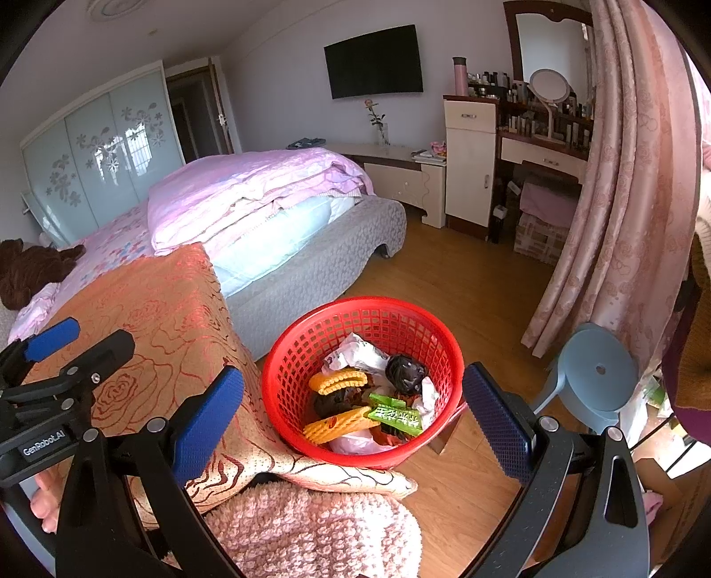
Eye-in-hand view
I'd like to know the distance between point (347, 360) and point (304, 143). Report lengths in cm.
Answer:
251.5 cm
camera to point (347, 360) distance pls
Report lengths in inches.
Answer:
12.2 in
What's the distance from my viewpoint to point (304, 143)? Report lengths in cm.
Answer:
228.8 cm
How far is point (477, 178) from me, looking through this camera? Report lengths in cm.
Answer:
121.5 cm
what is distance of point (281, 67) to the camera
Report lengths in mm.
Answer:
2106 mm
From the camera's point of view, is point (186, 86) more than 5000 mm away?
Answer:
no
